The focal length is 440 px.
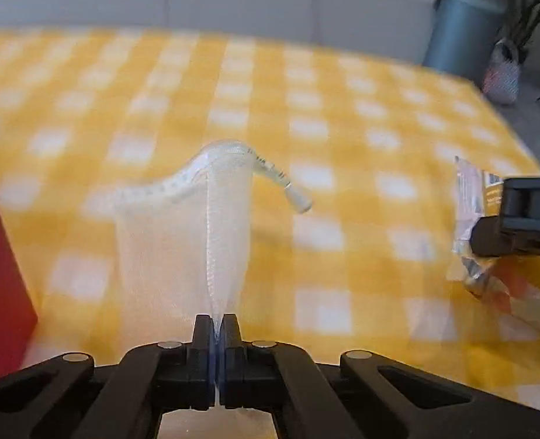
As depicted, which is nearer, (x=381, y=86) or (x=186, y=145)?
(x=186, y=145)

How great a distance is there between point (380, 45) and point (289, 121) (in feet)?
4.511

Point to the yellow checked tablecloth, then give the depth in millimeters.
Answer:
(277, 113), 329 millimeters

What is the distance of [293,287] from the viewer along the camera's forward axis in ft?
0.697

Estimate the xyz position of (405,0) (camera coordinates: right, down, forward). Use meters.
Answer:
(0.508, -0.782, 1.384)

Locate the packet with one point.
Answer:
(534, 291)

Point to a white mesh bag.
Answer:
(187, 235)

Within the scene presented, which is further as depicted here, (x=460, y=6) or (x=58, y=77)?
(x=460, y=6)

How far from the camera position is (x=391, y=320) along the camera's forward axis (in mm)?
205

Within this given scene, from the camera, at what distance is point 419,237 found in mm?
252

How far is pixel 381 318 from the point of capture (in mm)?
206

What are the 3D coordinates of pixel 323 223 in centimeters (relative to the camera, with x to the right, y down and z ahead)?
(3.1, 0.2, 24.9)

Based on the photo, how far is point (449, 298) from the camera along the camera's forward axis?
22.1cm

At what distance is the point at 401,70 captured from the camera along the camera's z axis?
0.451 metres

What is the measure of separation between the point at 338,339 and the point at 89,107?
0.792ft

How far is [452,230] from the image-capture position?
26.2cm

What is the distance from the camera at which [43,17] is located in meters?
1.369

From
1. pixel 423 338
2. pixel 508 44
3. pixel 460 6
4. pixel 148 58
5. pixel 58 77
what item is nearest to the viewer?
pixel 423 338

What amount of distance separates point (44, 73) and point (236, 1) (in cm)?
123.7

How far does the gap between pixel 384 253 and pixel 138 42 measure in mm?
323
